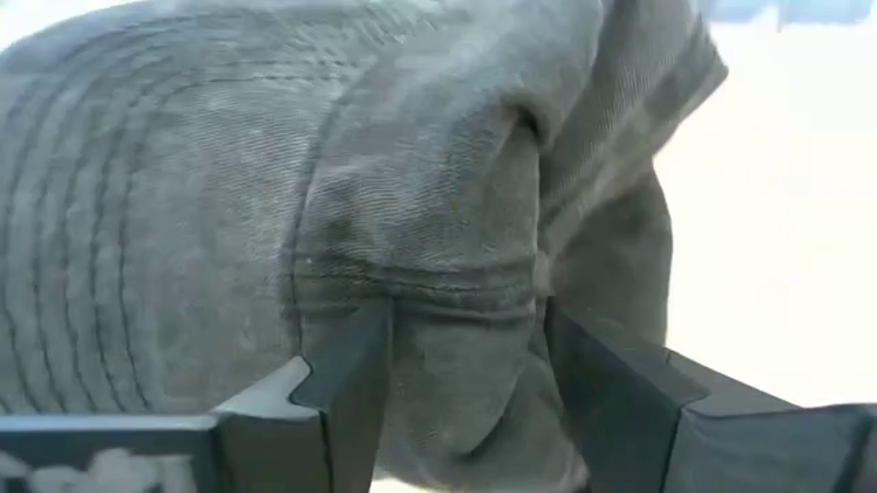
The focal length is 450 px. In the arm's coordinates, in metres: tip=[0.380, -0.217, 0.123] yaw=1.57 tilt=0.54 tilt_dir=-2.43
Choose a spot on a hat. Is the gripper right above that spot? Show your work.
Hat: at (411, 178)
Going straight down, the gripper lands at: (480, 323)
Offset right in the image ~ -0.009 m
Offset up in the image ~ 0.032 m
Image right, in the arm's axes = (cos(yaw), sin(yaw)) = (cos(1.57), sin(1.57)) = (0.001, 1.000)
Image up, in the arm's axes = (-sin(yaw), cos(yaw)) = (-1.000, 0.001)
Move = offset right * image right + offset up * image up = -0.009 * (0.001, 1.000) + 0.032 * (-1.000, 0.001) = (-0.032, -0.009) m
New position = tip + move = (0.380, -0.217) + (-0.032, -0.009) = (0.348, -0.226) m
Length of the move = sqrt((-0.032)**2 + (-0.009)**2) = 0.033 m
Lined up (within 0.02 m)? 0.033 >= 0.02, so no
